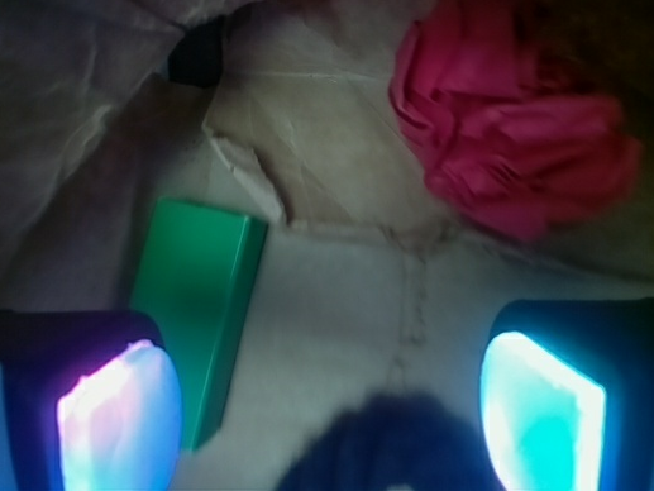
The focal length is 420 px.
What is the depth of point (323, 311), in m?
0.119
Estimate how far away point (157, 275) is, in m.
0.113
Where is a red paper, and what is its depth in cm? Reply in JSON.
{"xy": [509, 125], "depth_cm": 8.8}
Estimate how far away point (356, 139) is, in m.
0.124
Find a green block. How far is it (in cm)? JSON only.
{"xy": [200, 303], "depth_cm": 11.0}
